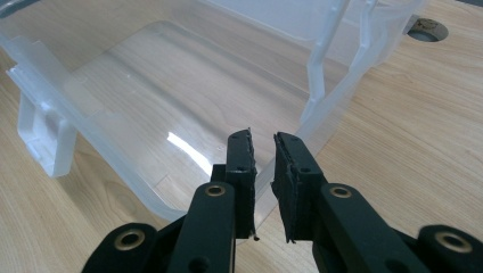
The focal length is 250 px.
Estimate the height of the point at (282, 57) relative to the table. It's 0.0 cm up.
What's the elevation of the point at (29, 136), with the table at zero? Its height is 5.3 cm.
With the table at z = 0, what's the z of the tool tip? The drop is 10.4 cm.
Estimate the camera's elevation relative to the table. The camera is at 20.2 cm.
